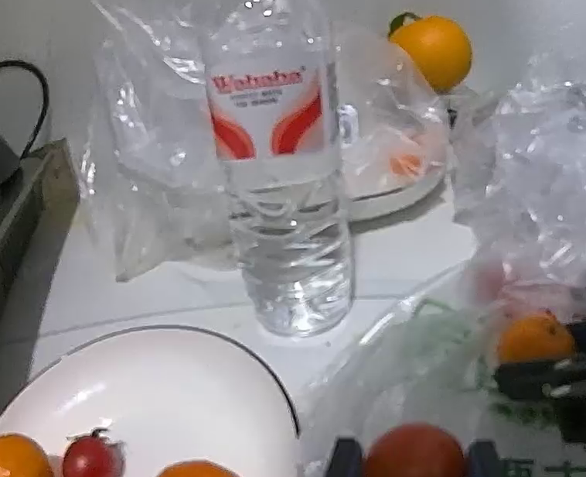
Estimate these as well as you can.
(1) the surface at x=151, y=124 vs the red tomato located at x=415, y=472, which is further away
Solution: the surface at x=151, y=124
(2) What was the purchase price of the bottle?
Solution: The price of the bottle cannot be determined from the photo.
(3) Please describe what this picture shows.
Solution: The picture shows a clear plastic bottle with a red and white label standing among plates, transparent plastic bags, and several orange and red fruits, with dark gripper fingers visible near the lower right.
(4) For this image, determine the depth of the orange located at x=434, y=50.
Solution: 0.46m
(5) How far away does the white plate located at x=168, y=395 sit from the point where this was shot?
Solution: 0.23m
(6) Give an estimate of the distance between the surface at x=396, y=389 and the surface at x=127, y=351.
Solution: 0.14m
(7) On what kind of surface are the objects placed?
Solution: A white tabletop or counter.
